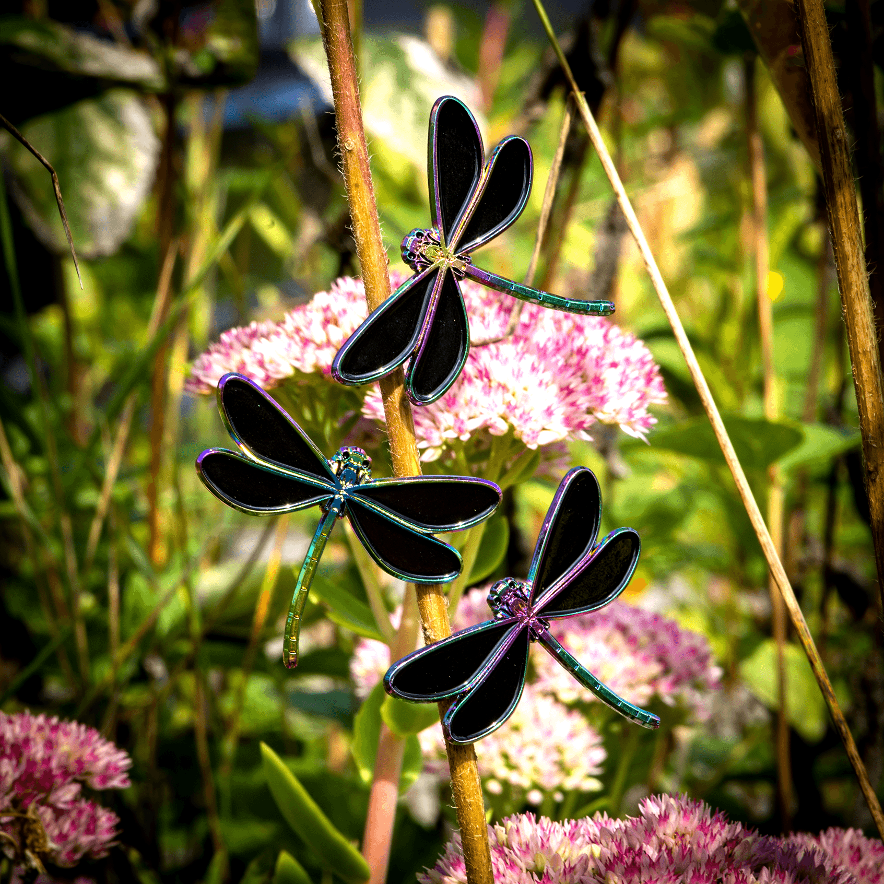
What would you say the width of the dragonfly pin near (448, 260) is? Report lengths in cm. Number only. 4.8
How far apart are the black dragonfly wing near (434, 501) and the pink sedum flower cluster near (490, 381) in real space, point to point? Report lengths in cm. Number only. 4.2
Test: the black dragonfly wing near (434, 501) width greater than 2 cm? no
